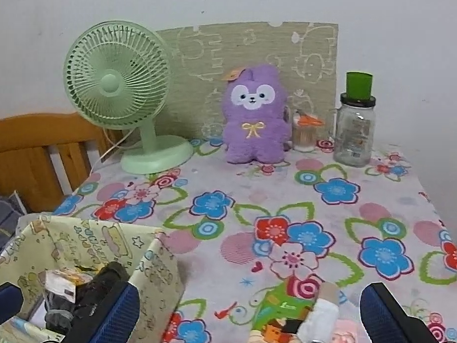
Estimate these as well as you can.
Query: Which side of the green fan @ (118, 74) is the midpoint between the green fan @ (118, 74) and the purple plush toy @ (255, 96), left or right?
Result: right
Query: If this photo were flipped vertically, which side of the purple plush toy @ (255, 96) would the green fan @ (118, 74) appear on, right or left?
Result: left
